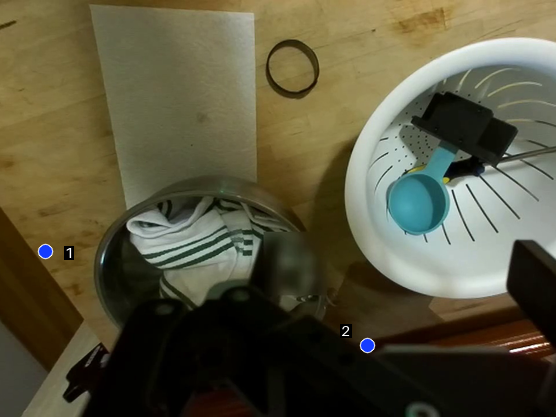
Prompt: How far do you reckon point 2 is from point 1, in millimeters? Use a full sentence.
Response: The vector from point 2 to point 1 has a length of 517 mm.

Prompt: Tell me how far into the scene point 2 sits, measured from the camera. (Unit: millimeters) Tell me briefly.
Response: By my estimate, point 2 is 695 mm from the camera.

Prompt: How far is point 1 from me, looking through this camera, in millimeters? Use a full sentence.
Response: Seen from the camera, point 1 lies at a depth of 653 mm.

